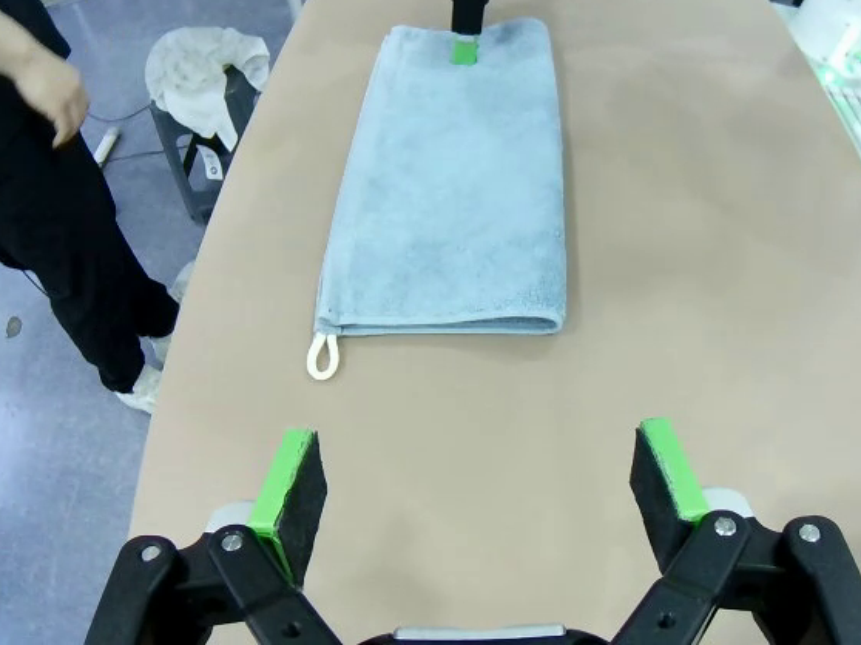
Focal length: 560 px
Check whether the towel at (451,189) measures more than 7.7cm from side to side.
yes

